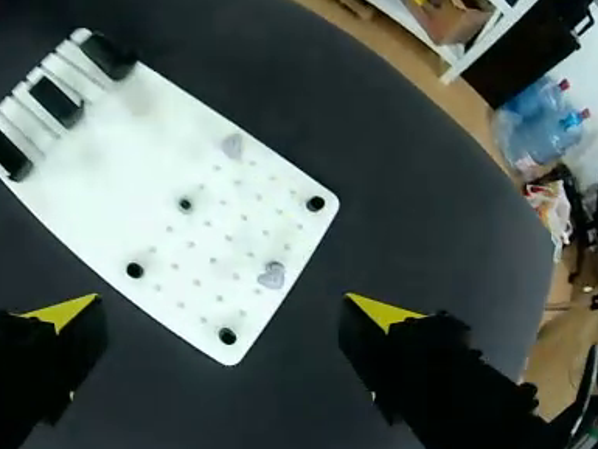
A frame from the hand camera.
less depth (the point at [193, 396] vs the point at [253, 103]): point at [193, 396]
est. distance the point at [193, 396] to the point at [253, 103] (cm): 24.8
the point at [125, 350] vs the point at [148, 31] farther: point at [148, 31]
